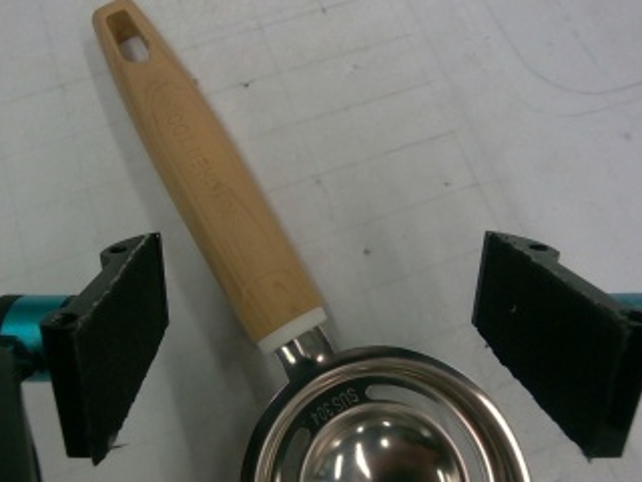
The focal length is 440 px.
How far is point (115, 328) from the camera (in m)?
0.07
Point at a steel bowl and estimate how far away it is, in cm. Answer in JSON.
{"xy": [382, 430], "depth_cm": 11.4}
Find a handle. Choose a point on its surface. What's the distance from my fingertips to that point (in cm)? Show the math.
Where the fingertips would meet: pixel (308, 266), depth: about 11.2 cm
Handle: pixel (211, 181), depth: about 11.8 cm
Forward = object depth - fingertip depth = 11.8 - 11.2 = 0.6 cm
Right of the fingertips: about -2.6 cm
Down from the fingertips: about -2.2 cm
Total distance = sqrt(forward^2 + right^2 + down^2) = sqrt(0.6^2 + (-2.6)^2 + (-2.2)^2) = 3.5 cm
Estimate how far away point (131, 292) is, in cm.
8.3
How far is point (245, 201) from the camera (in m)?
0.12
